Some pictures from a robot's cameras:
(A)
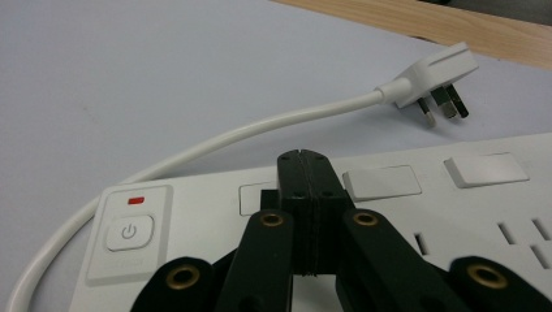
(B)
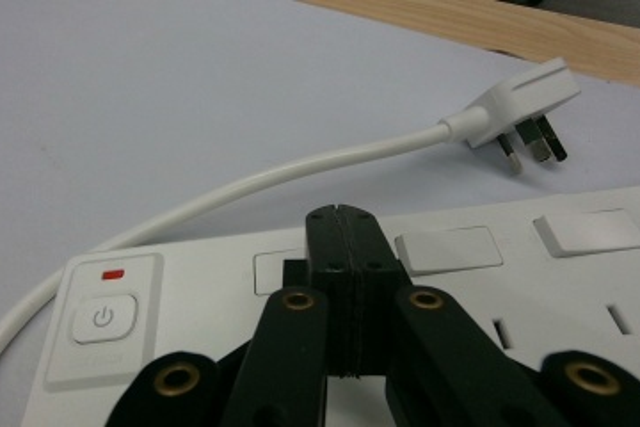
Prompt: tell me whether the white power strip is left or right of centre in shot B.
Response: left

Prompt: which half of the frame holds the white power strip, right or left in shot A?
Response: left

